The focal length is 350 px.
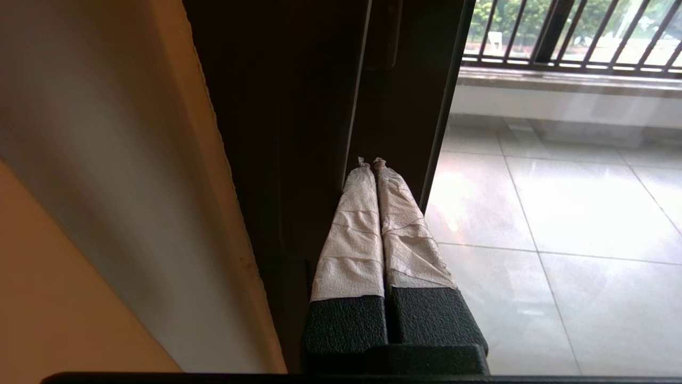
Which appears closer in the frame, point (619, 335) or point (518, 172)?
point (619, 335)

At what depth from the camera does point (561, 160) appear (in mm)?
1687

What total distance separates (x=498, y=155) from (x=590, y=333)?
0.885m

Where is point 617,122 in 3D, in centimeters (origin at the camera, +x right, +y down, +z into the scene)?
(145.4, -38.7, 182.6)

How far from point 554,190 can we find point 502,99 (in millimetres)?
569

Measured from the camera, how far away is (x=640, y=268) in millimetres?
1285

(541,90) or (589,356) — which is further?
(541,90)

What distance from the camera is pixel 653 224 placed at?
142.8cm

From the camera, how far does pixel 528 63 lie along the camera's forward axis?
1911 mm

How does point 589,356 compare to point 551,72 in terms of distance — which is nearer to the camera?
point 589,356

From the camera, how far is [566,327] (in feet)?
3.704

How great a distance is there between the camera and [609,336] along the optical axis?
3.647 feet

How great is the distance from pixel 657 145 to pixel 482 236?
3.952ft

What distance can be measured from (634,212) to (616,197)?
9.3 centimetres

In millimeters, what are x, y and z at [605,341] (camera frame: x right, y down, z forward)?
(836, 464, 1098)

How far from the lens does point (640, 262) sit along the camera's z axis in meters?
1.304

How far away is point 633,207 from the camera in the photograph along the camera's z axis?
1490 mm
